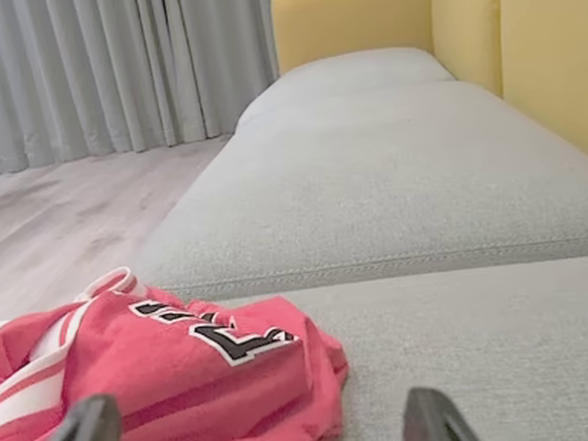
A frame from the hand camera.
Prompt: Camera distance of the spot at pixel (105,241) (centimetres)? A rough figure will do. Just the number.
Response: 220

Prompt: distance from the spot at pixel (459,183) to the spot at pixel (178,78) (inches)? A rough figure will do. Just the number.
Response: 129

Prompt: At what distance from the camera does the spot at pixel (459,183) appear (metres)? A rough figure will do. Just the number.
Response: 0.76

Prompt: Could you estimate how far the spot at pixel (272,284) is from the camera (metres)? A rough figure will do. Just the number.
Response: 0.67

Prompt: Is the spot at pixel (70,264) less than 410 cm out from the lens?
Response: Yes.

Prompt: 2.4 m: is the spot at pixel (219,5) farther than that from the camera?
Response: Yes.

